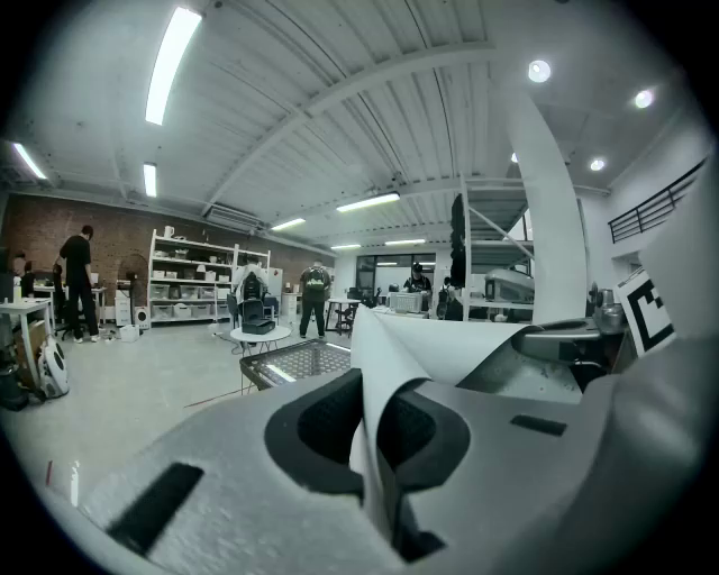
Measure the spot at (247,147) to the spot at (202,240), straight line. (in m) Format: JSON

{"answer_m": 2.92}

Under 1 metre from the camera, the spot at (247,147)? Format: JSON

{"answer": false}

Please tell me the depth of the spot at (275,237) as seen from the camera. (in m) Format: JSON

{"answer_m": 4.96}

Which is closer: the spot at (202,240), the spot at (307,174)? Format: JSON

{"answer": "spot at (307,174)"}

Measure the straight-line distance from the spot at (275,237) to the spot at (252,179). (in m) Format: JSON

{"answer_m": 2.67}

